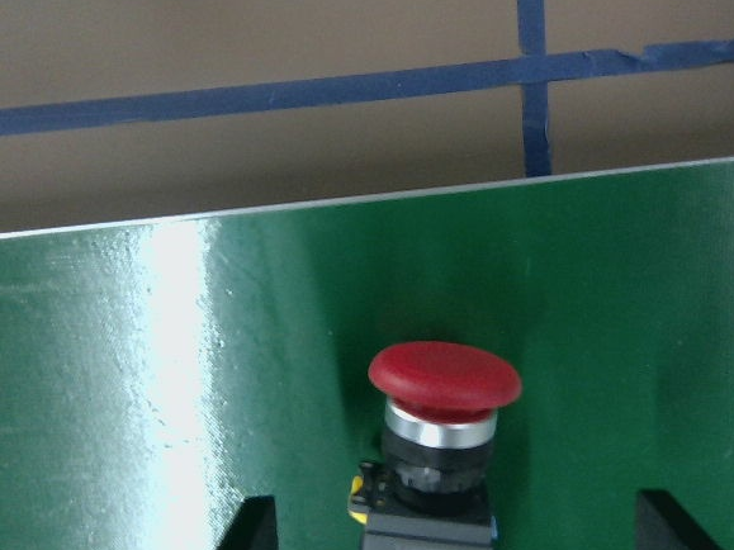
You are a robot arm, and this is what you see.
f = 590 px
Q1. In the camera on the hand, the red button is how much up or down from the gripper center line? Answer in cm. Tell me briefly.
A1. Just 3.5 cm up.

